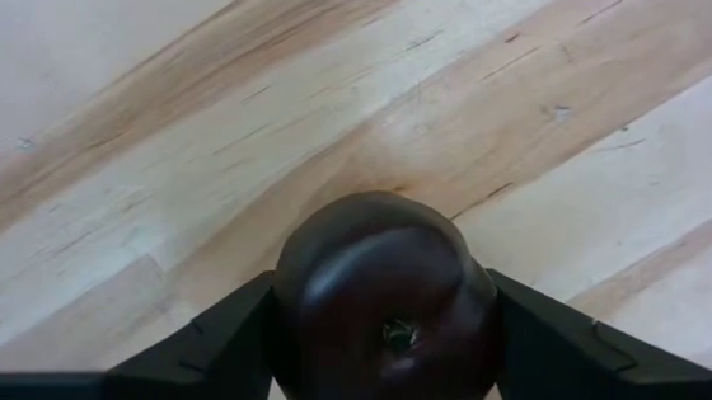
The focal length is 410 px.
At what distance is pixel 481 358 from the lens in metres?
0.085

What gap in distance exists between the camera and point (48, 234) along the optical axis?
0.117 metres

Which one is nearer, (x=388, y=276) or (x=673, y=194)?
(x=388, y=276)

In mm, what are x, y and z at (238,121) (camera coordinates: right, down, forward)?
(-33, -22, 114)

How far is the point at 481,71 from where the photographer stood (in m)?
0.117

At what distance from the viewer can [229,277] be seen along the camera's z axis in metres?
0.125

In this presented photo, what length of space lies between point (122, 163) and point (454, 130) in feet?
0.311

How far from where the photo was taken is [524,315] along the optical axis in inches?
3.20

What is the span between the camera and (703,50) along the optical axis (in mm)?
122

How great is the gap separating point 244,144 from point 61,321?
81mm

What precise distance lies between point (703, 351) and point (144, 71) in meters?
0.205

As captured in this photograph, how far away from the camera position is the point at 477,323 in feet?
0.277

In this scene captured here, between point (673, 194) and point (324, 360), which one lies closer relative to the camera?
point (324, 360)

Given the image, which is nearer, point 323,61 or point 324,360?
point 324,360

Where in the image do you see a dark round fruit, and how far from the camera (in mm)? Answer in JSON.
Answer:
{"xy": [387, 304], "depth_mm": 81}

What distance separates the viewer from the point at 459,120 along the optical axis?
120 mm

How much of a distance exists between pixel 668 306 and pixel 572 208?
5.3cm

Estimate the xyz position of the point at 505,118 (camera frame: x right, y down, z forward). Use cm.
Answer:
(4.3, -2.3, 12.1)
